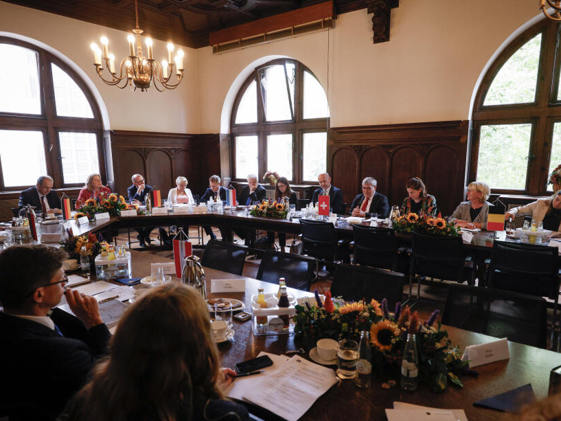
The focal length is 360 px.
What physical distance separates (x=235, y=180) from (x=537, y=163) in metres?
5.99

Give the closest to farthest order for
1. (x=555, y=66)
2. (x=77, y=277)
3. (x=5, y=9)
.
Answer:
(x=77, y=277)
(x=555, y=66)
(x=5, y=9)

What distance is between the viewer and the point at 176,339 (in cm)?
85

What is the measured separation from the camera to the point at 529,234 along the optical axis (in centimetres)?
340

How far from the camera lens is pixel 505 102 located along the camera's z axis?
5.48 meters

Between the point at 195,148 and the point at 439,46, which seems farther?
the point at 195,148

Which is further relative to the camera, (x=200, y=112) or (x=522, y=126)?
(x=200, y=112)

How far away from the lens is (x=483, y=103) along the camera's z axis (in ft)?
18.5

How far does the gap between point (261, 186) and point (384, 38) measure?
321 centimetres

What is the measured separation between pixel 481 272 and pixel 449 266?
0.51m

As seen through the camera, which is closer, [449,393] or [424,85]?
[449,393]

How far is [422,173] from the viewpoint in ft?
19.9

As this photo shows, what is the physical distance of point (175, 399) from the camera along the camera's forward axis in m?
0.80

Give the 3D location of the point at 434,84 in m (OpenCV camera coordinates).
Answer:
(2.45, -1.99, 5.83)

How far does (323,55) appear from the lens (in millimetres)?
6844

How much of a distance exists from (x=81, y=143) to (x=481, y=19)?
23.7ft

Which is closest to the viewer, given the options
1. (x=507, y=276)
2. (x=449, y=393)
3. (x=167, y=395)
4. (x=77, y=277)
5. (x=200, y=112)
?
(x=167, y=395)

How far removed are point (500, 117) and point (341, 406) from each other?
567 cm

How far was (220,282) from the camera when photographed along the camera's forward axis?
7.69 ft

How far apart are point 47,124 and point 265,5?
4.58 meters

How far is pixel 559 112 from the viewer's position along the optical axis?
506 centimetres

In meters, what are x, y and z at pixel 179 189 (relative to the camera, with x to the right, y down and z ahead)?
(-1.82, -0.37, 6.65)

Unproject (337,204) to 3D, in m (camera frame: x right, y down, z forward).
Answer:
(0.90, -0.09, 5.73)
